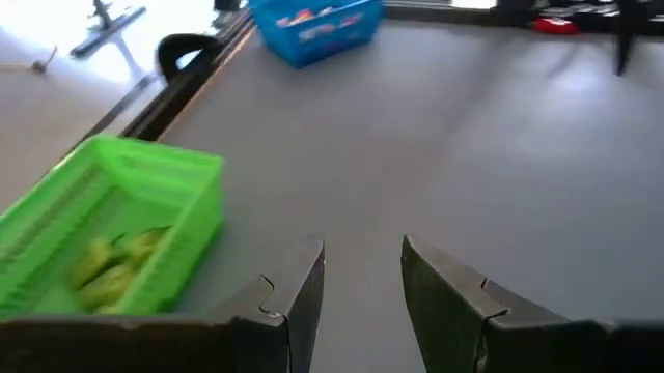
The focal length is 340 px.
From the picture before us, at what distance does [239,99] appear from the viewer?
0.371 metres

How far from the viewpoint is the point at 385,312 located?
21.5cm

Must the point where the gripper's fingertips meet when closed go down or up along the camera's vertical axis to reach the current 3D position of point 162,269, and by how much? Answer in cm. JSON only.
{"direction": "down", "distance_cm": 2.7}

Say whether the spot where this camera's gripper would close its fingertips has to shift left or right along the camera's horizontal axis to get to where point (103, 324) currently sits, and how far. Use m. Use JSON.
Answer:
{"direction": "left", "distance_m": 0.034}

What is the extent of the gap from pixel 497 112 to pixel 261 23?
0.953 feet

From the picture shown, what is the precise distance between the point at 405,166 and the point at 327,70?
175mm

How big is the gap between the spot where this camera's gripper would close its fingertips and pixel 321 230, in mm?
149

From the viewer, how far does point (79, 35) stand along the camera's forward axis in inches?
96.59

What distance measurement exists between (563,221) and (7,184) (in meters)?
2.110

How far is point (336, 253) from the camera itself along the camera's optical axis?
0.244 meters

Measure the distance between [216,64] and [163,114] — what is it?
11.3 cm

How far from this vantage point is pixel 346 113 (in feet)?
1.140

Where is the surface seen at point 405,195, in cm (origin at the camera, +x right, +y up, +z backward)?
(5.7, -0.4, -27.5)

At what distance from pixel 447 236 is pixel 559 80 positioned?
258 mm

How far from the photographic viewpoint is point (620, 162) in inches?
11.33

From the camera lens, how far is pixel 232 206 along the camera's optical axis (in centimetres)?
27.6

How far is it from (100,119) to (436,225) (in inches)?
83.08

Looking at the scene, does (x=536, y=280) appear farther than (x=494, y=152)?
No

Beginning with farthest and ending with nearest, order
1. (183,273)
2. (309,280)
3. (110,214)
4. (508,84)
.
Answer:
(508,84) > (110,214) > (183,273) > (309,280)

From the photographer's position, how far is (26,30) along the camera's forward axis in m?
2.557

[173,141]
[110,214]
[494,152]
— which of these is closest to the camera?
[110,214]

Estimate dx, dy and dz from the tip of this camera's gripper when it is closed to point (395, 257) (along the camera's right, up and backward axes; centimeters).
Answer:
(3.3, -2.9, -13.0)

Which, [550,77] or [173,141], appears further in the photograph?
[550,77]

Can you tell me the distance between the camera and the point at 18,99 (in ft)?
6.491

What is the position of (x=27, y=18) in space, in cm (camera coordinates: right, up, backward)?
(-247.6, 138.6, -268.9)

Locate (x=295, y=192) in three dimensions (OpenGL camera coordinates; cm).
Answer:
(-3.3, -0.2, -28.3)

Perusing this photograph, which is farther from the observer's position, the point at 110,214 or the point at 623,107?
the point at 623,107
